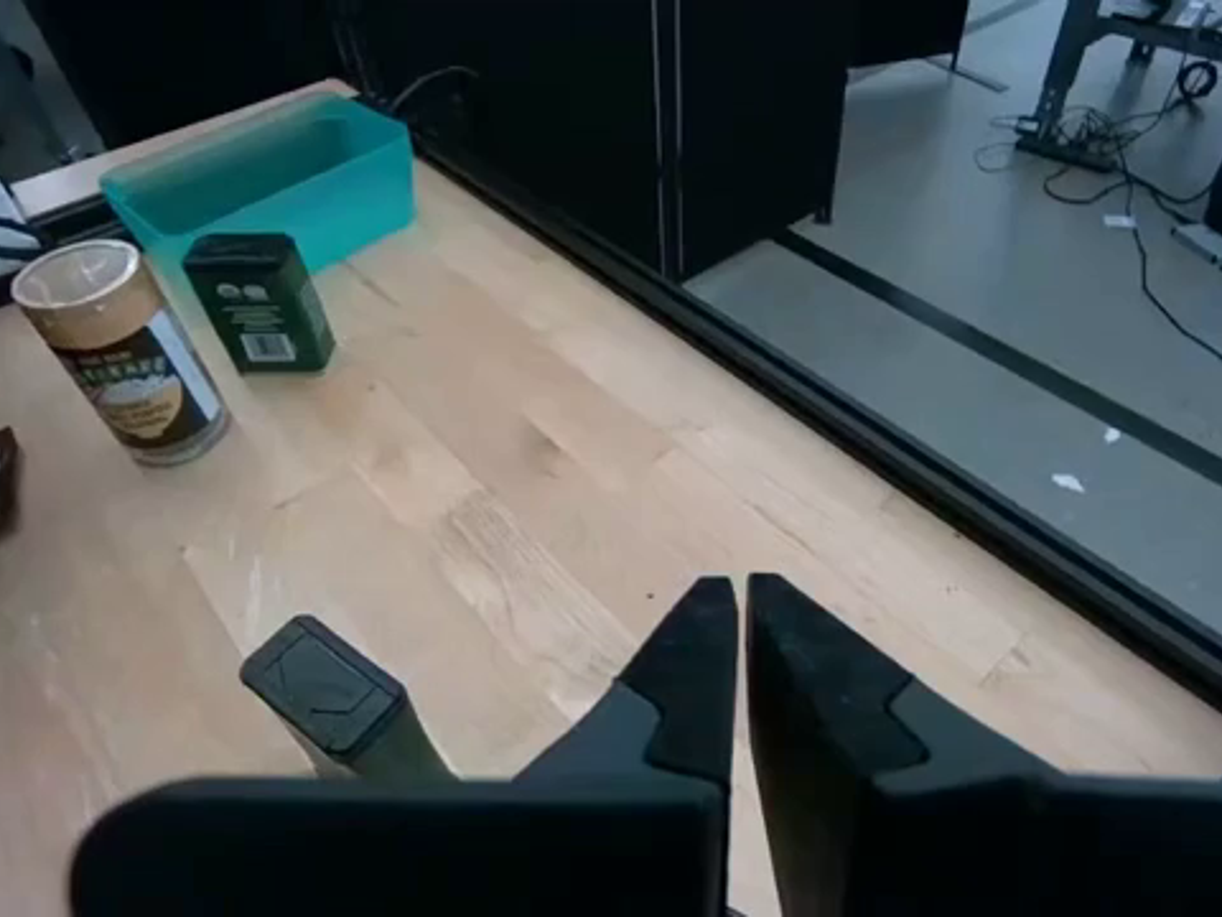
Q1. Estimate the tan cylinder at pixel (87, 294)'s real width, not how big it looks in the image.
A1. 5.6 centimeters

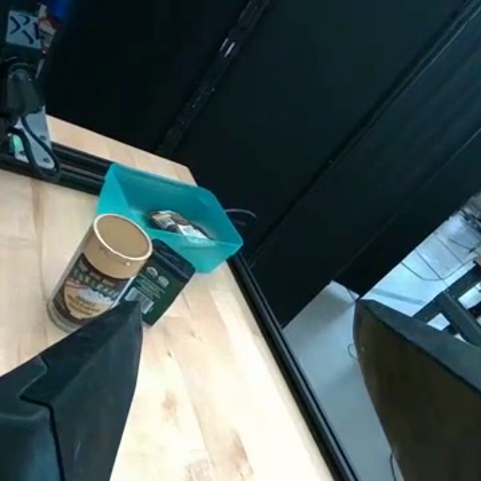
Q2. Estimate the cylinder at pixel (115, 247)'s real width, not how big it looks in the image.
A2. 5.4 centimeters

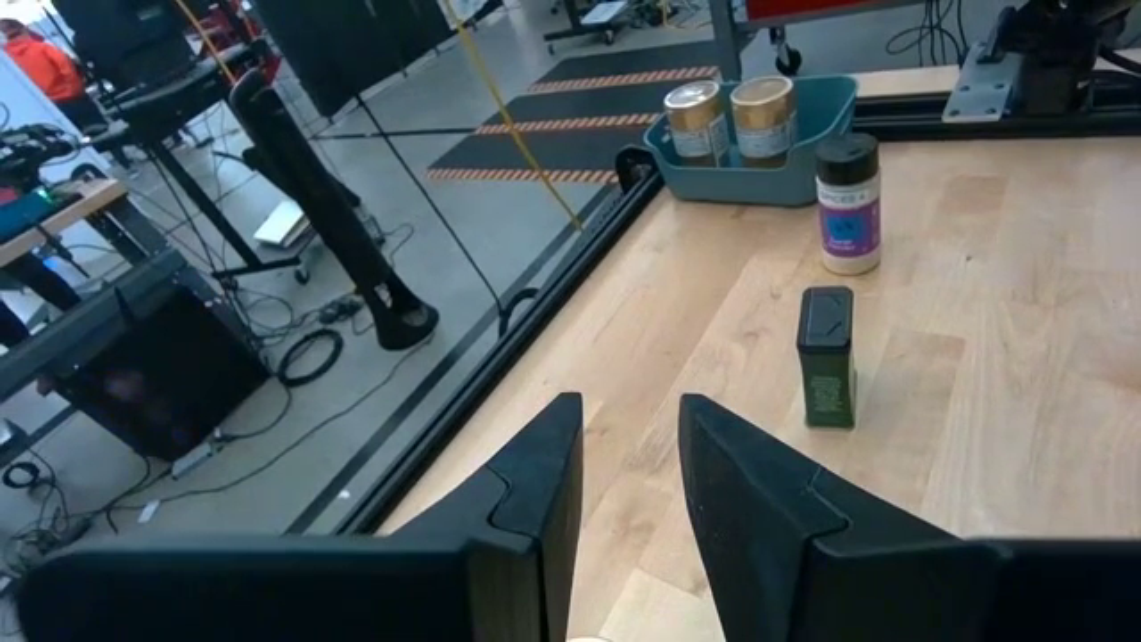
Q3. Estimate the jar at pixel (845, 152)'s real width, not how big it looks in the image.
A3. 4.5 centimeters

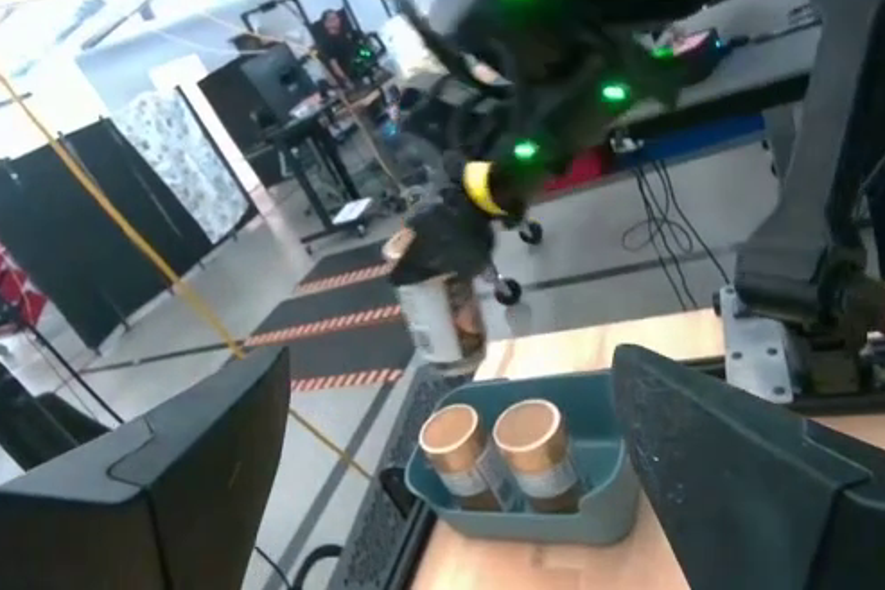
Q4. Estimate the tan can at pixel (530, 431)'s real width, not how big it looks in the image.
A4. 5.1 centimeters

